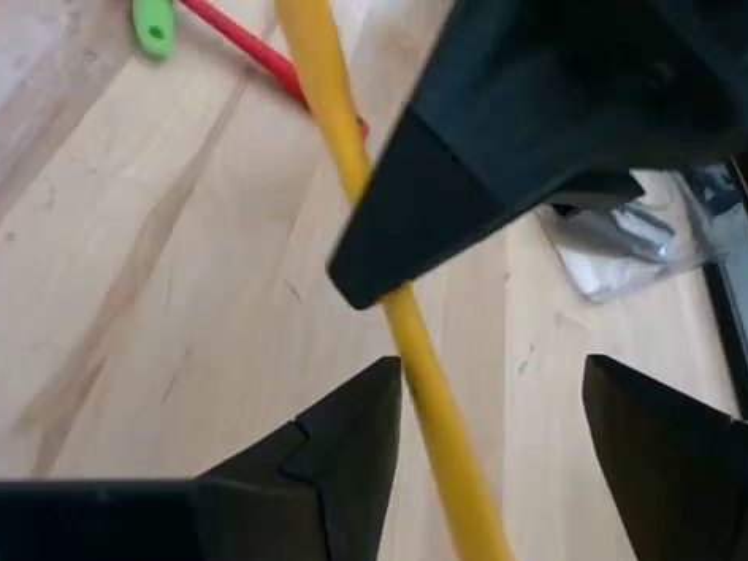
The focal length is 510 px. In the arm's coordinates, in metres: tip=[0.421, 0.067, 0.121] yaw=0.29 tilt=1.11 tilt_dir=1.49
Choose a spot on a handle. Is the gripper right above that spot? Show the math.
Handle: at (392, 317)
Spot straight below the gripper: (272, 497)
Error right in the image ≈ -0.022 m, ignoring height (the point only appears right of the landing spot because of the viewpoint)
Error up in the image ≈ 0.009 m
Image right, in the arm's axes = (cos(yaw), sin(yaw)) = (cos(0.29), sin(0.29)) = (0.958, 0.286)
Image up, in the arm's axes = (-sin(yaw), cos(yaw)) = (-0.286, 0.958)
Move = error right × image right + error up × image up = -0.022 × (0.958, 0.286) + 0.009 × (-0.286, 0.958) = (-0.024, 0.002) m
Goal = tip + move = (0.421, 0.067) + (-0.024, 0.002) = (0.397, 0.069) m
Distance to move = √((-0.024)² + 0.002²) = 0.024 m
Lined up (within 0.02 m)? 0.024 ≥ 0.02, so no
